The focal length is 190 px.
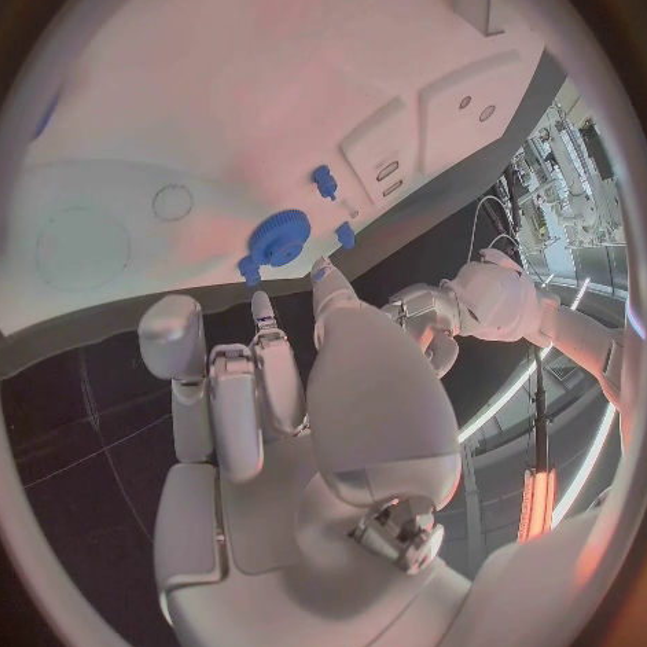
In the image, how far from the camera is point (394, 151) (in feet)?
0.398

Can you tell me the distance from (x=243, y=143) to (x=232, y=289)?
0.585 ft

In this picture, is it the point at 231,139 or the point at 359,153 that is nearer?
the point at 231,139

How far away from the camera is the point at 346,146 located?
103mm

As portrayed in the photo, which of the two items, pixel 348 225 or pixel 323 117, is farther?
pixel 348 225

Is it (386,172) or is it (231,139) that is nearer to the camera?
(231,139)

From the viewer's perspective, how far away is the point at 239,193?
9.9 centimetres

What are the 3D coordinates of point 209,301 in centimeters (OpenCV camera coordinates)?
(-14.9, -2.3, 21.3)

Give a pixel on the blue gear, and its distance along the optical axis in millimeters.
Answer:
(276, 239), 149 millimeters

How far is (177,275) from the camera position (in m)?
0.126

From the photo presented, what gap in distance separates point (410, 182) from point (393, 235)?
237 mm

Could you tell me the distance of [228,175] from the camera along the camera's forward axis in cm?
8.1

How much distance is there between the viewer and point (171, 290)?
0.135 meters

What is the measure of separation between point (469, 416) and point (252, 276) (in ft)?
4.833

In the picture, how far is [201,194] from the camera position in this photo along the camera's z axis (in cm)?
8.1

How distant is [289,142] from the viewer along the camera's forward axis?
3.33 inches

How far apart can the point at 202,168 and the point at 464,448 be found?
10.480 feet

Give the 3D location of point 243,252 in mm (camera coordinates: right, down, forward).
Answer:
(-75, -55, 161)
